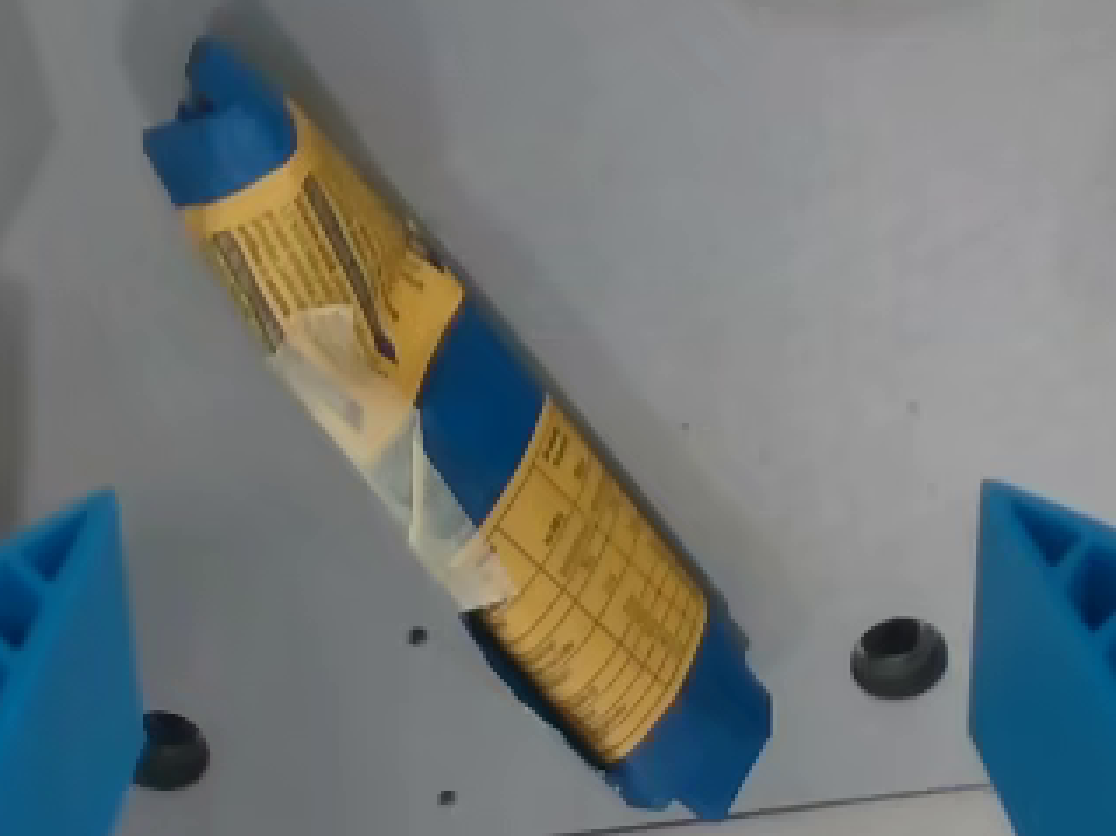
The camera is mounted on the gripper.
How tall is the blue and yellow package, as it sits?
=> 37 mm
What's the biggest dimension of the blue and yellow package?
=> 149 mm
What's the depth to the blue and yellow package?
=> 349 mm
